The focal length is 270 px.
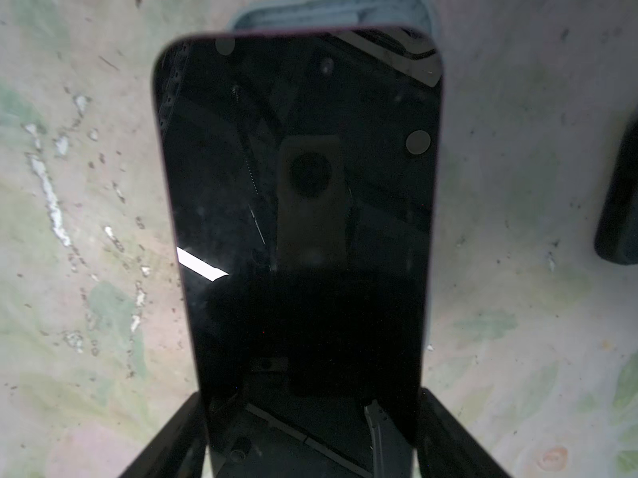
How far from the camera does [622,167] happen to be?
0.472 feet

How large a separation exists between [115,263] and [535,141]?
19.4cm

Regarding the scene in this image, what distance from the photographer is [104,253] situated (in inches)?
4.22

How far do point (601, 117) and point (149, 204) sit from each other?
0.206 m

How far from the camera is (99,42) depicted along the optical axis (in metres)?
0.091

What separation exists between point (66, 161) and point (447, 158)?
15.4cm

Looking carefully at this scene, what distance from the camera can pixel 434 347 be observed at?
0.154 m

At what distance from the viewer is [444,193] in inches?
5.12

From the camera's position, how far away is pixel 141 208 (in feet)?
0.347

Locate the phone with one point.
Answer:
(298,186)

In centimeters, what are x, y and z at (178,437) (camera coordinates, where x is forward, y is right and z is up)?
(6.5, -3.6, -4.7)

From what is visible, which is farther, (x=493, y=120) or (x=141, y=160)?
(x=493, y=120)

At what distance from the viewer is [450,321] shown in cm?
15.1

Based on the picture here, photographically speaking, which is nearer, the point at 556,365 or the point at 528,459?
the point at 556,365

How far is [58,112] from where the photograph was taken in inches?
3.65

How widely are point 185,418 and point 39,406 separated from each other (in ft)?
0.355

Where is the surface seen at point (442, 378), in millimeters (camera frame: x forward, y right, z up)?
(161, 73, -78)

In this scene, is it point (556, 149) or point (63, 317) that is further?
point (556, 149)
